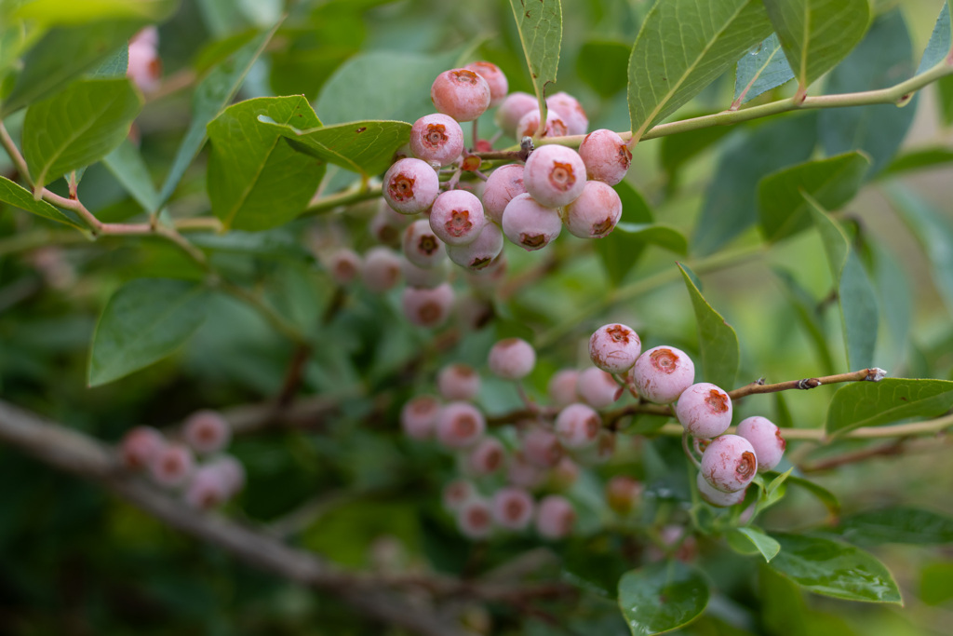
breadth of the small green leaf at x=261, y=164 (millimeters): 22
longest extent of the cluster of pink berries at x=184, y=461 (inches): 1.4
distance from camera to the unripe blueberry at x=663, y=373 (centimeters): 19.0
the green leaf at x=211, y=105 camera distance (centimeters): 22.0
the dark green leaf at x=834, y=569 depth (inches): 8.0
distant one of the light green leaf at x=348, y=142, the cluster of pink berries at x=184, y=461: cluster of pink berries
